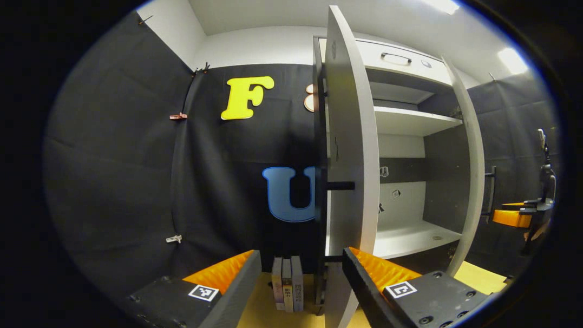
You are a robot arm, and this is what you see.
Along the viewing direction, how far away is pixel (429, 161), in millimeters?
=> About 597 millimeters
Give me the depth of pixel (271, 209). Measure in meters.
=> About 0.840 meters
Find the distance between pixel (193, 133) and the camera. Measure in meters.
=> About 0.823 meters
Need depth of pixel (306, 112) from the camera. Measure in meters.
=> About 0.905 meters
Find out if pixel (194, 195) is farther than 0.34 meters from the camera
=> Yes
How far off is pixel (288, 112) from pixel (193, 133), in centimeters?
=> About 53.6 centimeters
